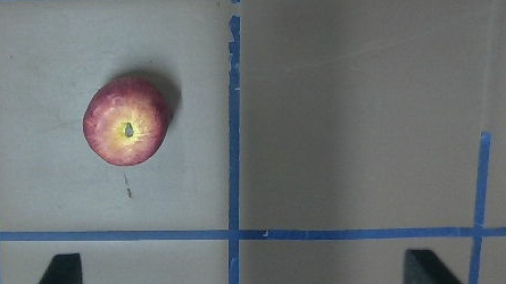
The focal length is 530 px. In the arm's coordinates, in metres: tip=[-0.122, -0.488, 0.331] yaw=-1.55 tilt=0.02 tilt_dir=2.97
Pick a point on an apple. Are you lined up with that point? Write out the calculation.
Apple: pixel (125, 122)
Going straight down, the gripper lands at: (215, 87)
Offset right in the image ≈ -0.076 m
Offset up in the image ≈ -0.017 m
Image right, in the arm's axes = (cos(yaw), sin(yaw)) = (cos(-1.55), sin(-1.55)) = (0.021, -1.000)
Image up, in the arm's axes = (-sin(yaw), cos(yaw)) = (1.000, 0.021)
Move = offset right · image right + offset up · image up = -0.076 · (0.021, -1.000) + (-0.017) · (1.000, 0.021) = (-0.019, 0.076) m
Target = tip + move = (-0.122, -0.488) + (-0.019, 0.076) = (-0.141, -0.412) m
Distance to move = √((-0.019)² + 0.076²) = 0.078 m
Lined up (within 0.02 m)? 0.078 ≥ 0.02, so no
